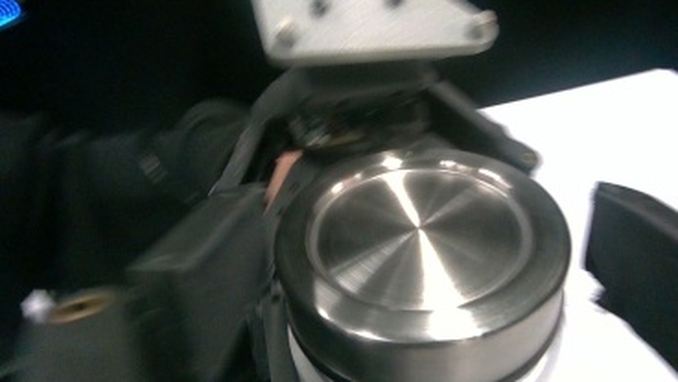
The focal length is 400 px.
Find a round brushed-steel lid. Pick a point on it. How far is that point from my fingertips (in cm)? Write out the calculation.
Where the fingertips would meet: at (421, 203), depth ≈ 11.2 cm
Round brushed-steel lid: at (424, 237), depth ≈ 8.4 cm
Ahead = object depth - fingertip depth = 8.4 - 11.2 = -2.8 cm
Right of the fingertips ≈ -0.2 cm
Down from the fingertips ≈ 0.5 cm
Straight-line distance = √(ahead² + right² + down²) = √((-2.8)² + (-0.2)² + 0.5²) = 2.9 cm
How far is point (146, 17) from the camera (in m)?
0.664
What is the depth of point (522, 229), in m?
0.083
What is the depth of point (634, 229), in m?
0.076
